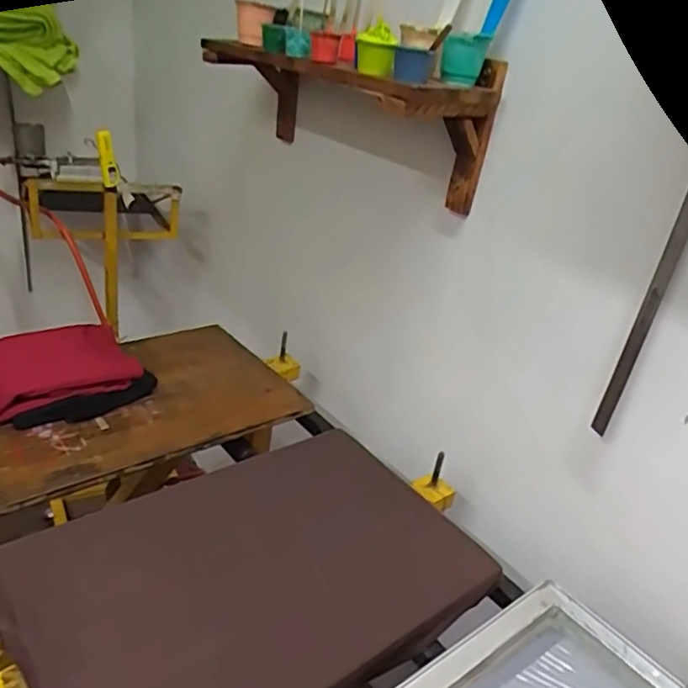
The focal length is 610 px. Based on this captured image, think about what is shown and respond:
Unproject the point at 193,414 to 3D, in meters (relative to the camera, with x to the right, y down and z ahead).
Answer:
(-0.286, 0.133, 1.159)

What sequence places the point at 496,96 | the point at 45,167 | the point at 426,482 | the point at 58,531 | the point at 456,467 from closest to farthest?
the point at 58,531, the point at 496,96, the point at 426,482, the point at 456,467, the point at 45,167

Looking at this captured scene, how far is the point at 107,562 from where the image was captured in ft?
2.741

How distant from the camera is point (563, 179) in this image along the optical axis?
50.02 inches

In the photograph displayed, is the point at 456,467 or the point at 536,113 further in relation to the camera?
the point at 456,467

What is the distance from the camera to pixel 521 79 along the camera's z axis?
40.45 inches

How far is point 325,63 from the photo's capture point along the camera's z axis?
107.9cm

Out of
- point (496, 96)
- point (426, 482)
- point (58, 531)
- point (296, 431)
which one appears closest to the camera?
point (58, 531)

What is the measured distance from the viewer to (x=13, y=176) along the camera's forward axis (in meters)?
2.142

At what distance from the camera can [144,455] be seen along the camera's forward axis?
1024mm

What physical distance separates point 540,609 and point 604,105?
3.107ft

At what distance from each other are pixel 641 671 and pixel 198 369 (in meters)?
0.933

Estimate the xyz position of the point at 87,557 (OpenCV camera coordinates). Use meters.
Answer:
(-0.349, 0.290, 0.831)

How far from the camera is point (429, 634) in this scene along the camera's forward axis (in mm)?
865

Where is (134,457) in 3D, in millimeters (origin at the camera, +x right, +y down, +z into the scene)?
(-352, 191, 1025)

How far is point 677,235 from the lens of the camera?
805mm

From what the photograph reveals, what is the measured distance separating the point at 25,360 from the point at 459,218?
2.784ft

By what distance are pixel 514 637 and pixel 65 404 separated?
83.1 centimetres

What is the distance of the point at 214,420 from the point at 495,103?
75.7 cm

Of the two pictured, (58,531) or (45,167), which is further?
(45,167)

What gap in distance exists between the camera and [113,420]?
1.104 metres

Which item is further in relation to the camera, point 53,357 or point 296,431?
point 296,431

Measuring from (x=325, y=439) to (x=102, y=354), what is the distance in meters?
0.456
